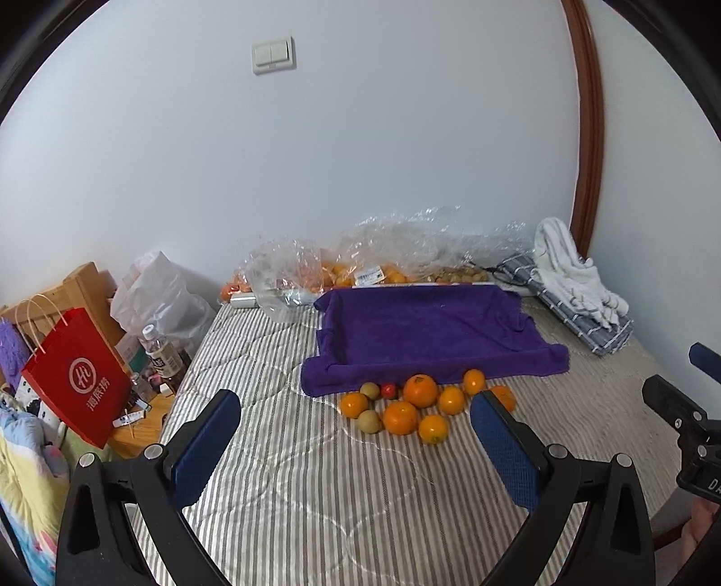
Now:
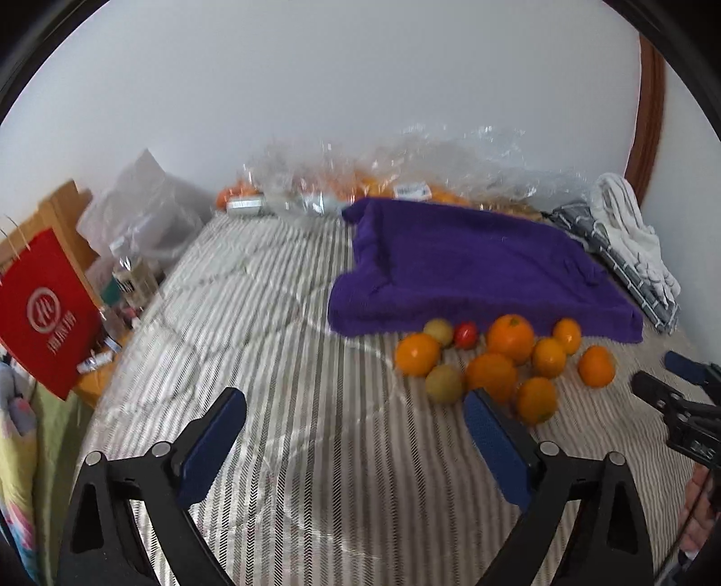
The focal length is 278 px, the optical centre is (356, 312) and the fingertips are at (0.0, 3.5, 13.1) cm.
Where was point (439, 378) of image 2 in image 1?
[366, 419]
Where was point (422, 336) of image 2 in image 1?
[356, 394]
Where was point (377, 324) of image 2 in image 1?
[331, 388]
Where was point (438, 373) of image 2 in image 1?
[365, 416]
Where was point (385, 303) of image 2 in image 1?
[334, 375]
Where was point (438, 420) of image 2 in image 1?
[367, 443]
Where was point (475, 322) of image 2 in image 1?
[395, 382]
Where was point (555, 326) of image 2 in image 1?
[464, 376]
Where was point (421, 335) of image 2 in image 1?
[356, 394]
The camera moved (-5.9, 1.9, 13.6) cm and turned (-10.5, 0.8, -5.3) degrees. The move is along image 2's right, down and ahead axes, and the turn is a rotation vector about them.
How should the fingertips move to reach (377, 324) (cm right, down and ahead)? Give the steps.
Match in image 1: (331, 388)
Lens distortion: small
Without the rotation = (331, 388) rotated by (10.5, -0.8, 5.3) degrees = (324, 333)
Parallax in x = 324 − 377 = -53 px
Pixels from centre = 324 − 356 = -32 px
Depth = (focal length × move right − pixels from centre × move ahead) ÷ parallax = (278 × (-5.9) − (-32) × 13.6) ÷ (-53) = (-1640.2 − (-435.2)) ÷ (-53) = -1205 ÷ (-53) = 22.7 cm
Right of the camera = (x − centre x) × depth ÷ focal length = (377 − 356) × 22.7 ÷ 278 = 1.7 cm
Down from the camera = (y − centre y) × depth ÷ focal length = (324 − 312) × 22.7 ÷ 278 = 1.0 cm
Offset = (right, down, depth) − fingertips = (1.7, 1.0, 22.7) − (0.0, 3.5, 13.1) = (1.7, -2.5, 9.6) cm
Between the fingers? no
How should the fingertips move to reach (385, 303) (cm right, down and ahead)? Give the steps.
Match in image 1: (334, 375)
Lens distortion: small
Without the rotation = (334, 375) rotated by (10.5, -0.8, 5.3) degrees = (327, 321)
Parallax in x = 327 − 385 = -58 px
Pixels from centre = 327 − 356 = -29 px
Depth = (focal length × move right − pixels from centre × move ahead) ÷ parallax = (278 × (-5.9) − (-29) × 13.6) ÷ (-58) = (-1640.2 − (-394.4)) ÷ (-58) = -1245.8 ÷ (-58) = 21.5 cm
Right of the camera = (x − centre x) × depth ÷ focal length = (385 − 356) × 21.5 ÷ 278 = 2.2 cm
Down from the camera = (y − centre y) × depth ÷ focal length = (303 − 312) × 21.5 ÷ 278 = -0.7 cm
Offset = (right, down, depth) − fingertips = (2.2, -0.7, 21.5) − (0.0, 3.5, 13.1) = (2.2, -4.2, 8.4) cm
Between the fingers? no
